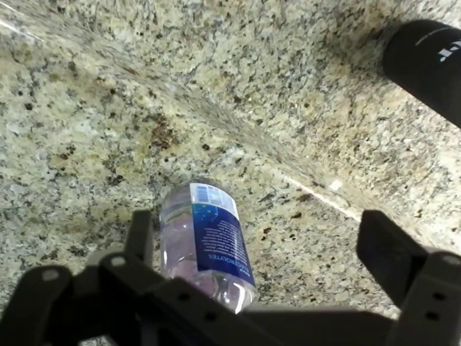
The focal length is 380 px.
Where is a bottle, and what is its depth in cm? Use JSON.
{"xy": [203, 250], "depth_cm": 27.8}
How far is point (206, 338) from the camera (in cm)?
7.8
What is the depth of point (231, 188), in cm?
37.6
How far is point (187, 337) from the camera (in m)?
0.082
